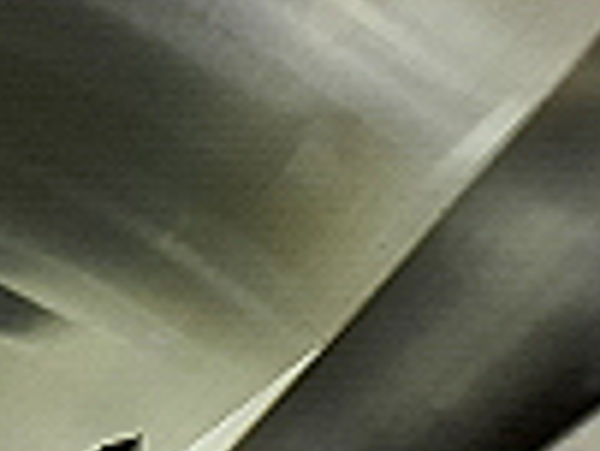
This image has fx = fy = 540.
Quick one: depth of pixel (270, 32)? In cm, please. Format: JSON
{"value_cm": 14.7}
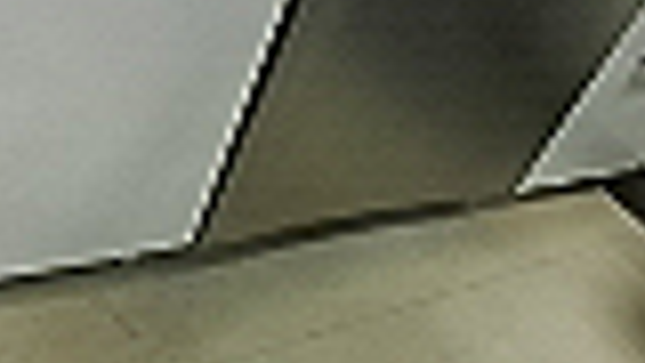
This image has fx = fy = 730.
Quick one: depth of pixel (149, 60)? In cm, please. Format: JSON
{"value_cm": 62.3}
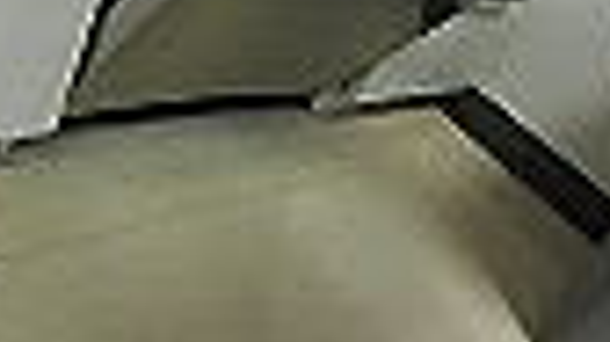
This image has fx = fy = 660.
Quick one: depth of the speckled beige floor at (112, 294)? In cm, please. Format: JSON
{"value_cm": 82.9}
